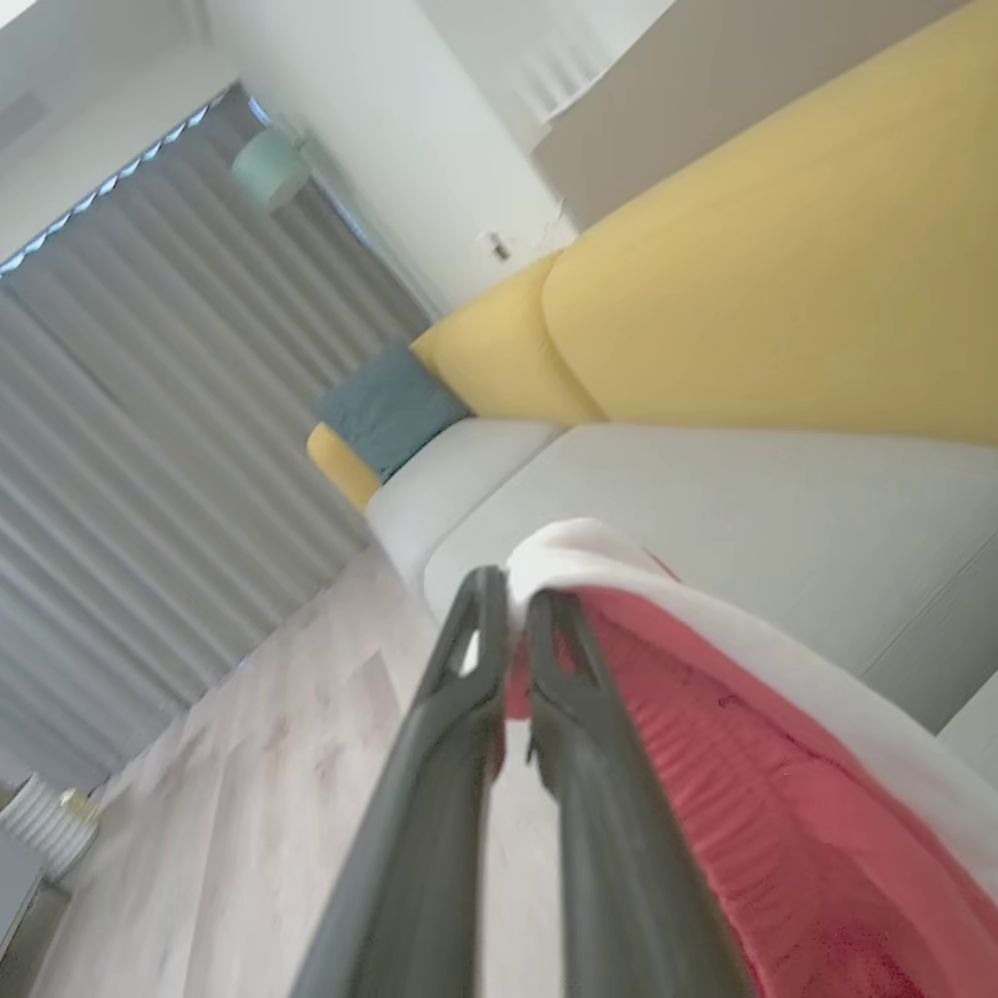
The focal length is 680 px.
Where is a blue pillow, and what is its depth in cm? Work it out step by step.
Pixel: (392, 406)
Endpoints: (348, 444), (433, 377)
Apparent span = √((433 − 348)² + (444 − 377)²) = 108 px
Real span ≈ 42.4 cm
Distance = focal length × real span ÷ apparent span = 680 × 42.4 ÷ 108 = 267.0 cm
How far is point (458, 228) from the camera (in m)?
2.368
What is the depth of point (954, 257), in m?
0.603
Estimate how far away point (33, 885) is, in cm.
233.2
